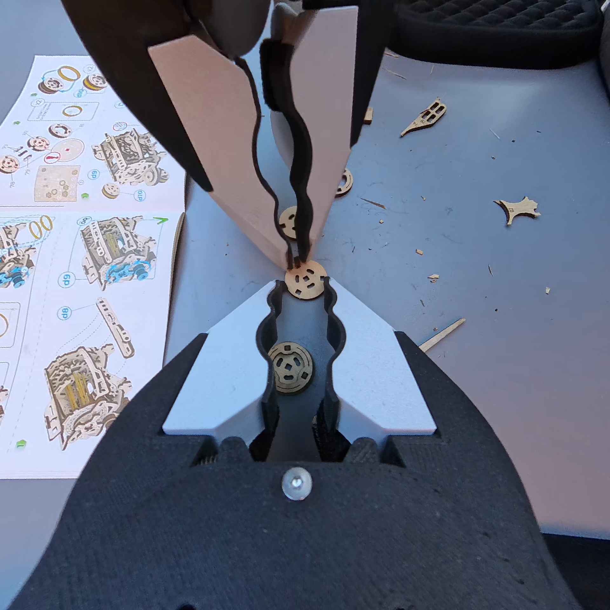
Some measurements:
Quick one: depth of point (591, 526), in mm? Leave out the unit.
122
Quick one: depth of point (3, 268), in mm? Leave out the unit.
152
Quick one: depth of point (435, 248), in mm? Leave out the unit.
164
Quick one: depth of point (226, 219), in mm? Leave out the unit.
170
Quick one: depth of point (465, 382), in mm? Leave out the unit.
141
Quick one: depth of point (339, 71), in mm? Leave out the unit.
89
